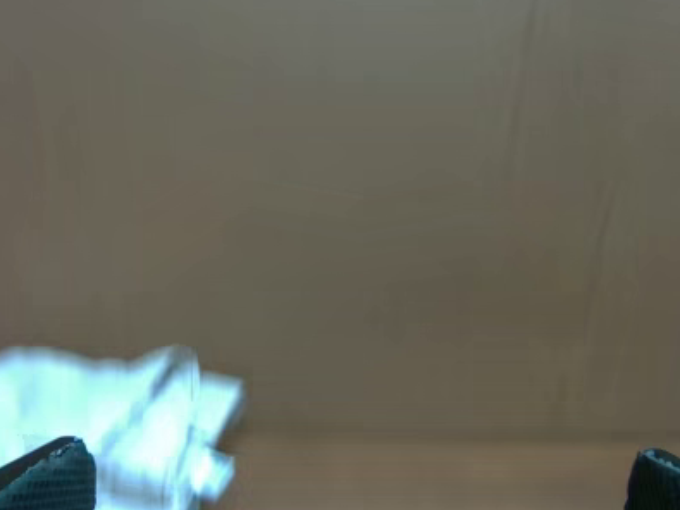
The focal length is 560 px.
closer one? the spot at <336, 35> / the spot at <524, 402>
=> the spot at <336, 35>
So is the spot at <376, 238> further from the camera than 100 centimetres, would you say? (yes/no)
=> no
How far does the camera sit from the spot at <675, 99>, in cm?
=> 59.4 centimetres
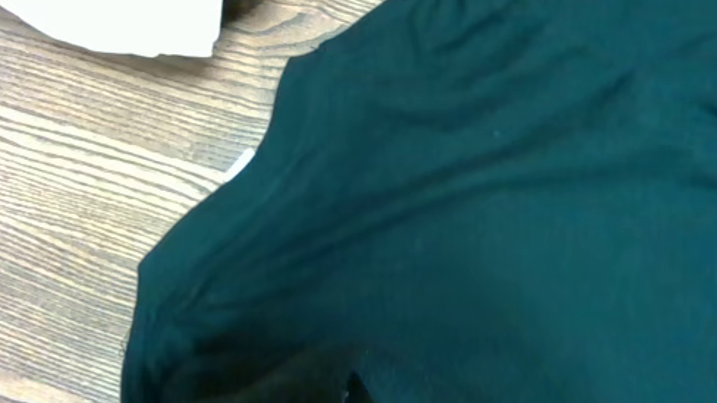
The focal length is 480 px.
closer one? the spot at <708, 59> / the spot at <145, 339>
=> the spot at <145, 339>
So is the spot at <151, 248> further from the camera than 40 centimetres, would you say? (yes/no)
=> no
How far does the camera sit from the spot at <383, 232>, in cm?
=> 30.6 centimetres
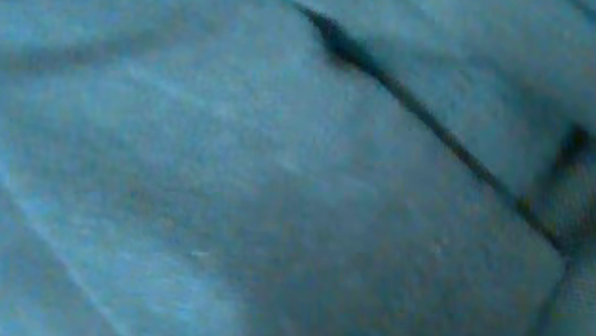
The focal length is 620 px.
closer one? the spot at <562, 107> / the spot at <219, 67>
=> the spot at <562, 107>
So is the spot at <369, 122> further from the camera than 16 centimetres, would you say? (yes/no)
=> no
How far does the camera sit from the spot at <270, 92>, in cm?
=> 10.6 centimetres
